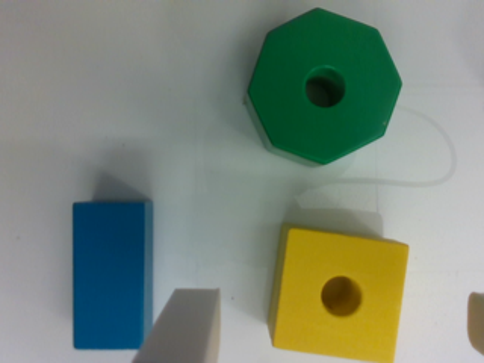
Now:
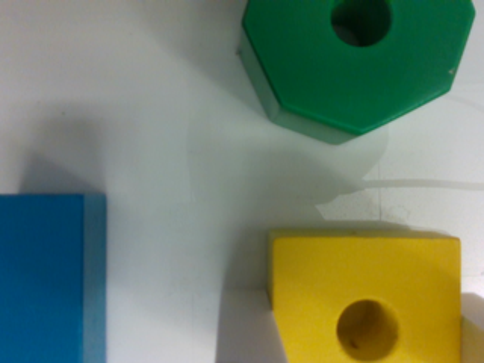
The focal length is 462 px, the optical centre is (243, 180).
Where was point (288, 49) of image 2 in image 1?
[277, 108]
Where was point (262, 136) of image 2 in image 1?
[261, 160]
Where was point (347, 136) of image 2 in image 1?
[316, 164]
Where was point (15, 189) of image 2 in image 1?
[90, 198]
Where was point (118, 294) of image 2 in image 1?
[161, 270]
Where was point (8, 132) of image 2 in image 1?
[84, 157]
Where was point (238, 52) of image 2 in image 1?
[244, 102]
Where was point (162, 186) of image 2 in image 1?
[191, 195]
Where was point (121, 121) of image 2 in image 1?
[163, 150]
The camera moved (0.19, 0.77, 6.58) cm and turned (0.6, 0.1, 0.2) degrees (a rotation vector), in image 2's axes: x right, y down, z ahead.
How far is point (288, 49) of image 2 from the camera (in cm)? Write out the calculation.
Same point in image 1: (277, 108)
Lens distortion: small
With the camera's turn undone = (277, 108) rotated by (-0.6, -0.1, -0.2) degrees = (276, 113)
Shift in y = 113 - 49 = 64 px
Pixels from centre = 113 - 180 = -67 px
Depth = (focal length × move down - pixels from centre × move ahead) / shift = (462 × 0.77 - (-67) × 6.58) / 64 = (355.74 - (-440.86)) / 64 = 796.6 / 64 = 12.4 cm
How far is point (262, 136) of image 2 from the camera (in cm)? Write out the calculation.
Same point in image 1: (261, 160)
Lens distortion: small
With the camera's turn undone = (261, 160) rotated by (-0.6, -0.1, -0.2) degrees = (260, 165)
Shift in y = 165 - 136 = 29 px
Pixels from centre = 165 - 180 = -15 px
Depth = (focal length × move down - pixels from centre × move ahead) / shift = (462 × 0.77 - (-15) × 6.58) / 29 = (355.74 - (-98.7)) / 29 = 454.44 / 29 = 15.7 cm
